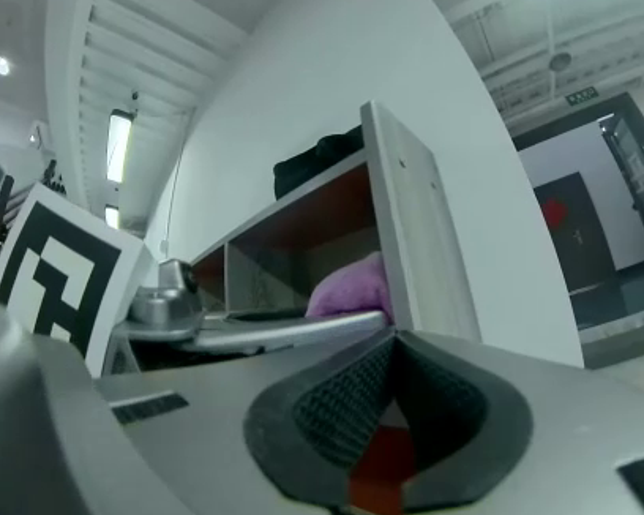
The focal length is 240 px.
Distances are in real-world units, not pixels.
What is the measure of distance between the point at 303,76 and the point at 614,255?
3568 millimetres

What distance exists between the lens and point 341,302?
0.140 m

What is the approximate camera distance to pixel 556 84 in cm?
120.8

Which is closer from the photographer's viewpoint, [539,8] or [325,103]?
[325,103]

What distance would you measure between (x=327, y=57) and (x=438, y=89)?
13.96 inches

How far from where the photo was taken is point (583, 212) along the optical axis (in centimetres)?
173.7

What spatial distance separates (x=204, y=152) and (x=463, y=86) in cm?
128.9

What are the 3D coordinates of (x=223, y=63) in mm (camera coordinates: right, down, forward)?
(-898, -1459, 1555)

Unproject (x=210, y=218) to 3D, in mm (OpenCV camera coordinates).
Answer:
(-413, -129, 882)

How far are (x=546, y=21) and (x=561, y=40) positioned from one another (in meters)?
0.246

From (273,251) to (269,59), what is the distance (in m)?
0.831

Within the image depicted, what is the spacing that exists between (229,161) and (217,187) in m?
0.117

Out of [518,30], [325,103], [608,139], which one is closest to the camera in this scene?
[325,103]

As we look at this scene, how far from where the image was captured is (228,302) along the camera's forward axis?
1.053 feet

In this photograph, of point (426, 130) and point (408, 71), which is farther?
point (408, 71)

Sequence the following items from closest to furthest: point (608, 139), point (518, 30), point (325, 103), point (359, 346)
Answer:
1. point (359, 346)
2. point (325, 103)
3. point (518, 30)
4. point (608, 139)

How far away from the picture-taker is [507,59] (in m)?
1.120

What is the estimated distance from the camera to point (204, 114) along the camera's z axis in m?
1.493

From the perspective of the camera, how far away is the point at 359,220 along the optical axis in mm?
289

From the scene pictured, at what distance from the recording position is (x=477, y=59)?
1242mm

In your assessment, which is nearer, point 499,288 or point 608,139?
point 499,288

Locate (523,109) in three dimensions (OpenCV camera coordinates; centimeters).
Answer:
(210.2, -156.5, 162.0)

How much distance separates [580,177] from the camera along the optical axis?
5.623 ft
